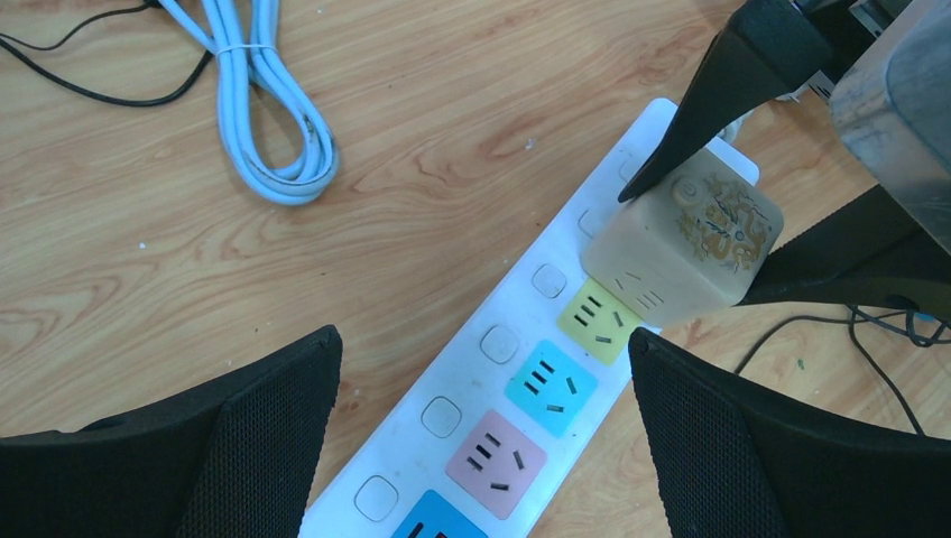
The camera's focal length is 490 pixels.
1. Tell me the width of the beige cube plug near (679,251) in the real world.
2.2 inches.
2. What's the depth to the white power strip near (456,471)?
8.1 inches.
